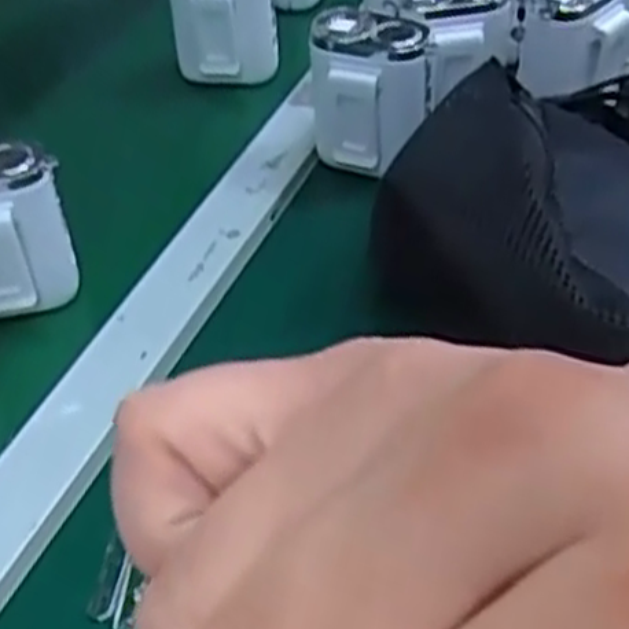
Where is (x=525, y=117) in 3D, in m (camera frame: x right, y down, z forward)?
(0.099, -0.092, 0.485)

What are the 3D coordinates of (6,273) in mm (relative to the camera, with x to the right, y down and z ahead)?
(-152, -20, 498)

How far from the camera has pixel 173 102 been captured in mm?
725

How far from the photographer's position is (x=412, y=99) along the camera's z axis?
1.857 ft

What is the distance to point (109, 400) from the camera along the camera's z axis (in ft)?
1.537

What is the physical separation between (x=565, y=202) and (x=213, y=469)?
0.330 m

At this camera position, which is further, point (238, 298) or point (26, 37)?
point (26, 37)

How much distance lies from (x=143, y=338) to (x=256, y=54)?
26.6 cm

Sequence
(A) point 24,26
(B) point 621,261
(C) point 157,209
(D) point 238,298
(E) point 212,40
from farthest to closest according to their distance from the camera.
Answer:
(A) point 24,26, (C) point 157,209, (E) point 212,40, (D) point 238,298, (B) point 621,261

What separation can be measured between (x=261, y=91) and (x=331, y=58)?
0.499ft

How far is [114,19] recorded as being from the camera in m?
1.141

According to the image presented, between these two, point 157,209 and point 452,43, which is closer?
point 452,43

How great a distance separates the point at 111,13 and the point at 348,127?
2.120 feet

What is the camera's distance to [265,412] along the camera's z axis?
14.6cm

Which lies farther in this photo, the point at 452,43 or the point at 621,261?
the point at 452,43

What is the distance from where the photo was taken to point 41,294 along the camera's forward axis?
1.687ft

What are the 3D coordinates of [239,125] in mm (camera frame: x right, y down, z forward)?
(-53, -132, 720)

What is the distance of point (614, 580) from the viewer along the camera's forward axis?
0.327ft

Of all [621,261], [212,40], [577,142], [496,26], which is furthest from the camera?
[212,40]

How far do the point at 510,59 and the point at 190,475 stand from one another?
0.594 metres

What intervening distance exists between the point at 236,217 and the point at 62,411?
158mm

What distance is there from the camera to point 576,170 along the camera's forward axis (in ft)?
1.514

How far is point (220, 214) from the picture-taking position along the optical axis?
575 millimetres
